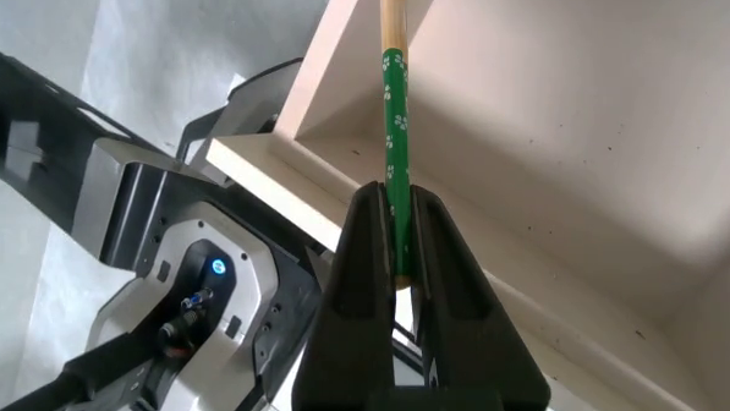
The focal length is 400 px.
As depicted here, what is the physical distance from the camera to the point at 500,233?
36.7 cm

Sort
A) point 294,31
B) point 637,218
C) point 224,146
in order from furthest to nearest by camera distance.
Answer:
point 294,31 → point 637,218 → point 224,146

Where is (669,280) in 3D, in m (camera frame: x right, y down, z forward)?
(0.270, 0.067, 0.350)

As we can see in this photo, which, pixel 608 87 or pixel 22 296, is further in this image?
pixel 22 296

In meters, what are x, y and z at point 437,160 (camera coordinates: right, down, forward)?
(0.072, -0.045, 0.401)

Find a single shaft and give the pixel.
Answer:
[394, 135]

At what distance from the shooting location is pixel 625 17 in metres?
0.32

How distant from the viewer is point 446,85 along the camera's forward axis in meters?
0.38

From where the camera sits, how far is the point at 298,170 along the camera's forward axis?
28.8 cm

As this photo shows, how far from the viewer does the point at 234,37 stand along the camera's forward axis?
88.1cm

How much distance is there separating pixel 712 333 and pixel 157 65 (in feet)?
3.68

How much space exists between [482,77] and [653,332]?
264 mm

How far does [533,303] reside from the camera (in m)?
0.26

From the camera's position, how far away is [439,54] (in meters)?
0.38

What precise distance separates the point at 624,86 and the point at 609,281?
17.6 centimetres

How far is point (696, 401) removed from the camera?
0.803ft

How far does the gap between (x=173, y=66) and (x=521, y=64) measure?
880 mm

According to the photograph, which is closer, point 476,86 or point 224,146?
point 224,146
